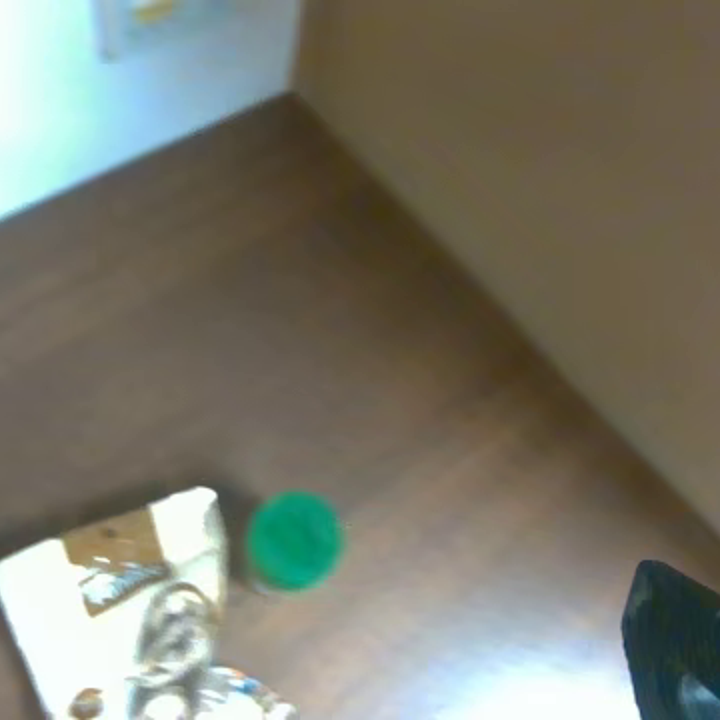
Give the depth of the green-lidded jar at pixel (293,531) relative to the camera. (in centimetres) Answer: Approximately 45.3 centimetres.
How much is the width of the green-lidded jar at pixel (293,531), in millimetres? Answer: Approximately 67 millimetres.
